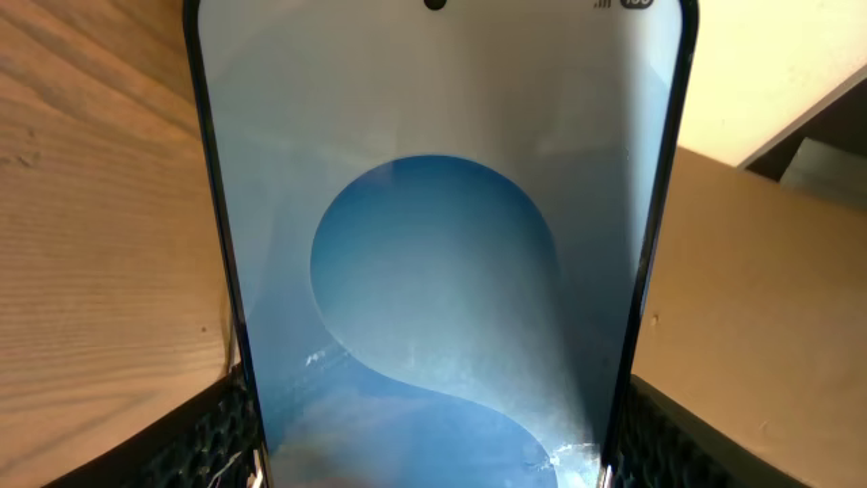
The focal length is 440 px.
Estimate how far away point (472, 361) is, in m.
0.086
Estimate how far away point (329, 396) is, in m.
0.090
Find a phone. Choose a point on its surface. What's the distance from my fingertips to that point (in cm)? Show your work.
Where the fingertips would meet: pixel (432, 400), depth ≈ 9.5 cm
Phone: pixel (440, 134), depth ≈ 7.2 cm
Forward = object depth - fingertip depth = 7.2 - 9.5 = -2.3 cm
Right of the fingertips ≈ 0.2 cm
Down from the fingertips ≈ -5.2 cm
Total distance = sqrt(forward^2 + right^2 + down^2) = sqrt((-2.3)^2 + 0.2^2 + (-5.2)^2) = 5.7 cm
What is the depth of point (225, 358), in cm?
38.2
